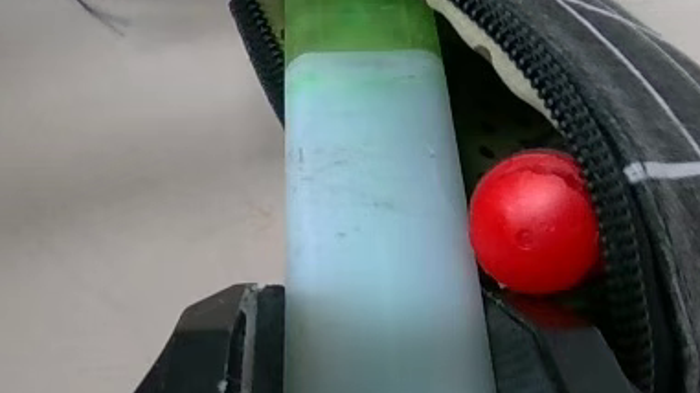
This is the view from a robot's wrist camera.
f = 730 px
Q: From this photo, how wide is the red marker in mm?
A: about 17 mm
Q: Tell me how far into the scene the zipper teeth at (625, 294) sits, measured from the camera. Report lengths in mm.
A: about 92 mm
